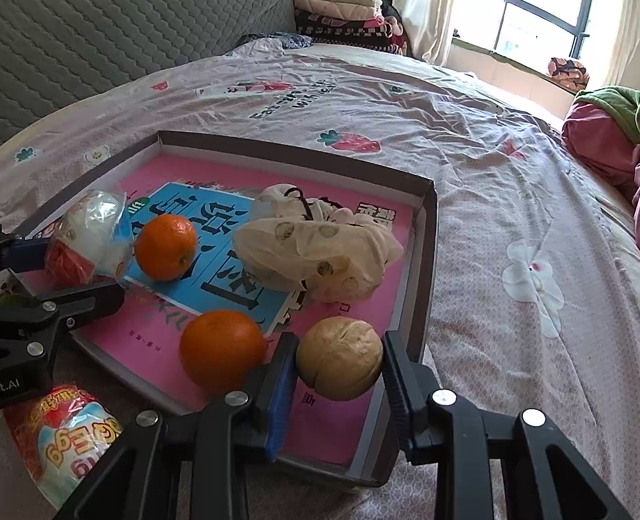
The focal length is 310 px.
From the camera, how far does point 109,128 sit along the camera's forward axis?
0.340 m

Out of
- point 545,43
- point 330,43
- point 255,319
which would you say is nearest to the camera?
point 255,319

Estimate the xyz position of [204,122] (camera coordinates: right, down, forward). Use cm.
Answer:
(-16.2, -18.8, 36.8)

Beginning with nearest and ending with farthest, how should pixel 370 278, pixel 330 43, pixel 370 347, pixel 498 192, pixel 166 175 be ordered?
pixel 370 347
pixel 370 278
pixel 166 175
pixel 498 192
pixel 330 43

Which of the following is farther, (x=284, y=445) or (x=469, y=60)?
(x=469, y=60)

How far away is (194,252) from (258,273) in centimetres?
4.5

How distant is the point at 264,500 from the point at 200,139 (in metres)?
0.312

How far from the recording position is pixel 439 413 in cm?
6.7

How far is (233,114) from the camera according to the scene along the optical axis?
1.287 ft

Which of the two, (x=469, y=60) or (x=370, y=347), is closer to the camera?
(x=370, y=347)

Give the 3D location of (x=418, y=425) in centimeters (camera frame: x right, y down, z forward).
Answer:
(2.5, 4.2, 6.6)

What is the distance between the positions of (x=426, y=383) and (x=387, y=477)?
0.035m

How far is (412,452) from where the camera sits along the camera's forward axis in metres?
0.061

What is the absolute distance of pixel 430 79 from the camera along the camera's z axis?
871 mm

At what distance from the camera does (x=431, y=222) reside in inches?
7.58

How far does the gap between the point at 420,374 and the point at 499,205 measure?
0.266 meters

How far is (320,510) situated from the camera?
93 millimetres

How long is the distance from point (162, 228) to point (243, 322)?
79mm

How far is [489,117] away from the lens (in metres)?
0.520

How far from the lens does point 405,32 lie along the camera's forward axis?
1783 mm

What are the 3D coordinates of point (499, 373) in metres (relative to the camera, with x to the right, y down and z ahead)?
(0.102, 0.066, 0.144)

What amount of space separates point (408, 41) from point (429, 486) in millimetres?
2562
